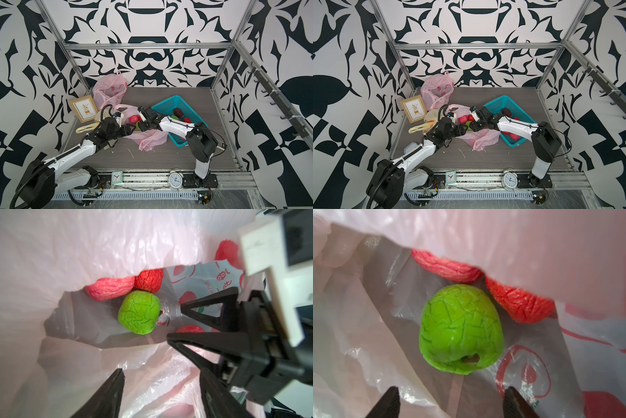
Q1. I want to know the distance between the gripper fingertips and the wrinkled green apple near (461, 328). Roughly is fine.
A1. 32 millimeters

